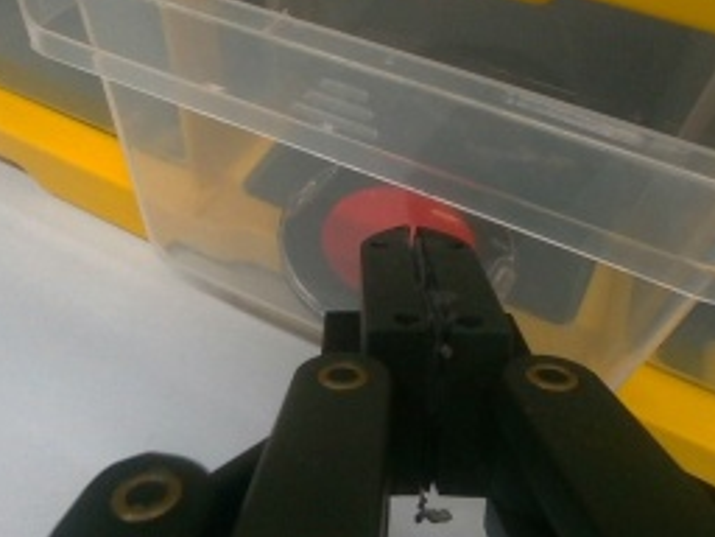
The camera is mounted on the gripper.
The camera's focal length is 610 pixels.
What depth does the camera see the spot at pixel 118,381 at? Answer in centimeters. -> Around 16 cm.
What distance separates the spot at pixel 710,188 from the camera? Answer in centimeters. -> 8 cm from the camera.
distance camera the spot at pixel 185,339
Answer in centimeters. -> 17 cm from the camera.
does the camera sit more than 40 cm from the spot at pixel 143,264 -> No.
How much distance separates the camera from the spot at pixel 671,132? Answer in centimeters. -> It's 10 cm away.
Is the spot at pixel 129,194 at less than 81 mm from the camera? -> No.
